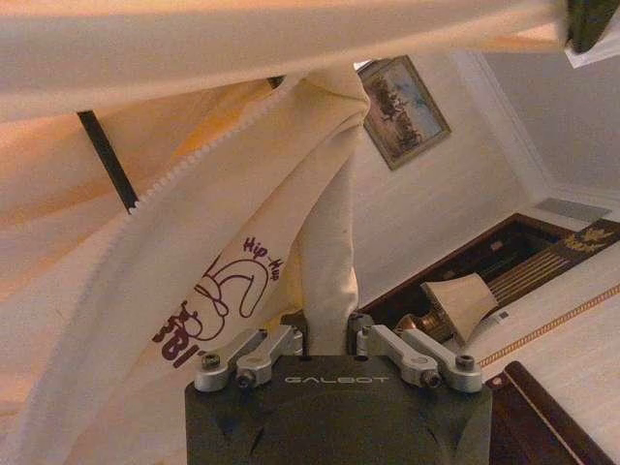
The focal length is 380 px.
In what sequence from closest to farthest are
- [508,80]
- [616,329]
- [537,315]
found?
[616,329] → [537,315] → [508,80]

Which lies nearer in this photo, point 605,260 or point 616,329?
point 616,329

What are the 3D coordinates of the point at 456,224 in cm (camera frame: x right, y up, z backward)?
(143.1, 10.1, -356.6)

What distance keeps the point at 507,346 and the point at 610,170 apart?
1.540m

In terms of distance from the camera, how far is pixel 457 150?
341.5cm

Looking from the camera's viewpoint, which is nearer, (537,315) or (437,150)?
(537,315)

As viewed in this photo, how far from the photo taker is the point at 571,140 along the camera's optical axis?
9.207 feet

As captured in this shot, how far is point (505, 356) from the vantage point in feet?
6.776

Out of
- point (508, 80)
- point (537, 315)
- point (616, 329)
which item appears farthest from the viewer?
point (508, 80)

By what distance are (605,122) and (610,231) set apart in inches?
27.09

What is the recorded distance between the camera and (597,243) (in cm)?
238.2

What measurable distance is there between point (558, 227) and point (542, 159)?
805 millimetres

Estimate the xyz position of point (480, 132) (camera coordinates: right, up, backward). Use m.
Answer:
(1.565, 0.919, -3.370)

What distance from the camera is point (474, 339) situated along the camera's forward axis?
7.706ft

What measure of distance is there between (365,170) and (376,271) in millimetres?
980

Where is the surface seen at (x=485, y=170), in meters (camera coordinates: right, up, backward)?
(1.652, 0.585, -3.447)

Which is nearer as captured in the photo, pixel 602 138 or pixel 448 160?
pixel 602 138

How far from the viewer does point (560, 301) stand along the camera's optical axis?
7.138 feet

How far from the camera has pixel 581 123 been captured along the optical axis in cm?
258.4

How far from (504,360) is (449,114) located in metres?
2.193

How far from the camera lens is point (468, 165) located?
3441mm

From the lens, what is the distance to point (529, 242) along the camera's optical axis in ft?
10.570

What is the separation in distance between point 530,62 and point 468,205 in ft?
4.199
